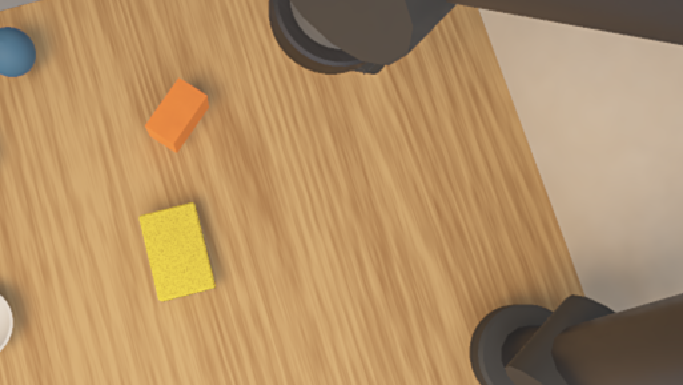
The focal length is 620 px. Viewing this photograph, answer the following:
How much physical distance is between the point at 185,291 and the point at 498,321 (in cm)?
34.8

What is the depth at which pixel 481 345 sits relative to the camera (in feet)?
2.32

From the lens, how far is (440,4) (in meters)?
0.25

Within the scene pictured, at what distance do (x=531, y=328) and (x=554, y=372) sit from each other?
10.5cm

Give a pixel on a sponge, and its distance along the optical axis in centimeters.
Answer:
[177, 252], 68.0 centimeters

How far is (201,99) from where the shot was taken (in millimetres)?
705

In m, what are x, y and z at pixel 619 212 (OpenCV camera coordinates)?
(0.274, 0.022, 0.670)

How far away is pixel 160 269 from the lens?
26.48 inches

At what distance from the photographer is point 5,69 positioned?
0.68 meters

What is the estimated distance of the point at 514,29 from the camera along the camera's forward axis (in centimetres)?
76.0

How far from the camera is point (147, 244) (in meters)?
0.68

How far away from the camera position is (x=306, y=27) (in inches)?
14.69

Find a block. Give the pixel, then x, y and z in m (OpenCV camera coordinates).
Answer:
[177,115], at (-0.186, -0.088, 0.697)

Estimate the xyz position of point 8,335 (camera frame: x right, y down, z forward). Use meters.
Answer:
(-0.363, 0.155, 0.634)
